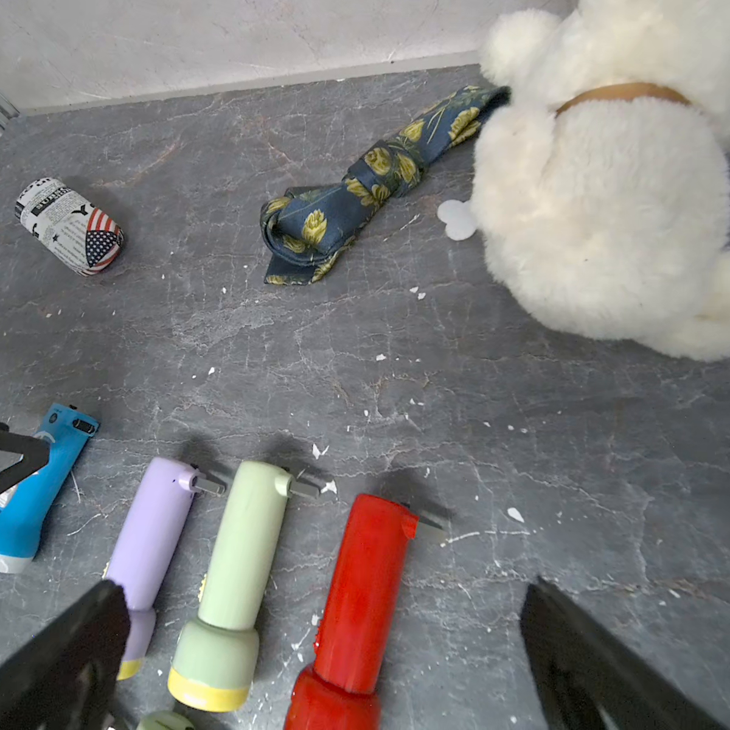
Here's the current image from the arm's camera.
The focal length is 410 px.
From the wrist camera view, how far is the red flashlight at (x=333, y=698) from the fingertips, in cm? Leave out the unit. 14.0
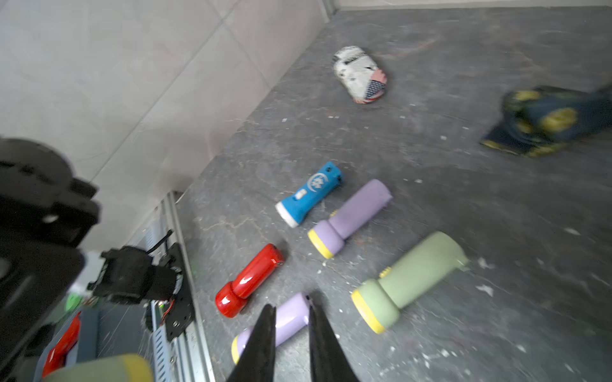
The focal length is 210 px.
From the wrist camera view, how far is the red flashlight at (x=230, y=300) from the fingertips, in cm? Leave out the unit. 28.3
